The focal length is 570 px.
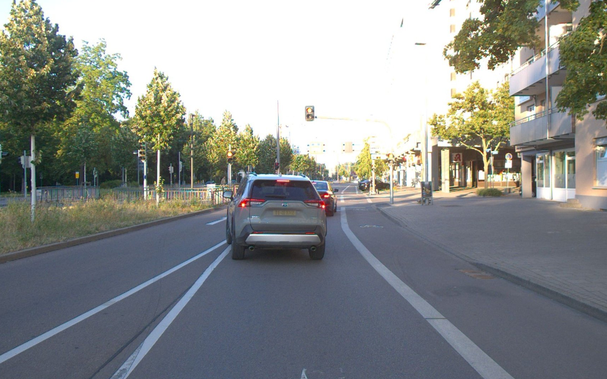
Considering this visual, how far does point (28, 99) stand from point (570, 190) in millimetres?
25104

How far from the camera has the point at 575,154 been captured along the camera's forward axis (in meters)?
23.9

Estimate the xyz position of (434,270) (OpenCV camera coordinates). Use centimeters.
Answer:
(240, 142, 1056)

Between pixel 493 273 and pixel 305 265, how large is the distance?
11.3 ft

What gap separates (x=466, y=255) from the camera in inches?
486

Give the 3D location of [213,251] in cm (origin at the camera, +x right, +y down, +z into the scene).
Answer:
(-200, 131, 1274)

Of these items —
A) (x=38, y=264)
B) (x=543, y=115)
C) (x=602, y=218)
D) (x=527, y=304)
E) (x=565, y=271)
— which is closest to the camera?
(x=527, y=304)

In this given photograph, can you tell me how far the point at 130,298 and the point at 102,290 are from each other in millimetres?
817

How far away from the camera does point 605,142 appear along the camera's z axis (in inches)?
845

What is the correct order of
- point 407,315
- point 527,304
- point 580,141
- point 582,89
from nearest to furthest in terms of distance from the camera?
point 407,315, point 527,304, point 582,89, point 580,141

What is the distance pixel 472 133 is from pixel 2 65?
42.1m

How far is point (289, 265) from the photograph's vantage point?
1088cm

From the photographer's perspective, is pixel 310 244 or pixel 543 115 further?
pixel 543 115

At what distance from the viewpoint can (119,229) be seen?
16052mm

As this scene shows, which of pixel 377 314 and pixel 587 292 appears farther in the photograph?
pixel 587 292

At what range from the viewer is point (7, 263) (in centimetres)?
1041

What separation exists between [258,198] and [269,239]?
77 centimetres

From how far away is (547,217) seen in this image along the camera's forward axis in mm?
19480

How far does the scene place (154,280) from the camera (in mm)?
9009

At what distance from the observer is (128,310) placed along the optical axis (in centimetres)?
690

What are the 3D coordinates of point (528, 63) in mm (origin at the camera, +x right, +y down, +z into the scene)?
(11792, -6311, 29768)

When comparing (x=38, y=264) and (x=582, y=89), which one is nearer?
(x=38, y=264)

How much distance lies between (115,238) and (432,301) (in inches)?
384
